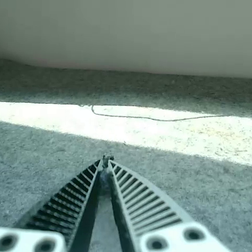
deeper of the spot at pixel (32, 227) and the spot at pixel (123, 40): the spot at pixel (123, 40)
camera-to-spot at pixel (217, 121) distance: 33.8 centimetres
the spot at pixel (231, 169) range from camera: 27.0 centimetres
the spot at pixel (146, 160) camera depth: 28.5 centimetres
